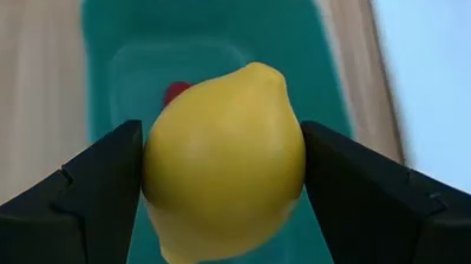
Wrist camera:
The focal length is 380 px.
What's the minimum gripper opening that fits around the yellow lemon? Answer in m. Return JSON. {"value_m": 0.040}
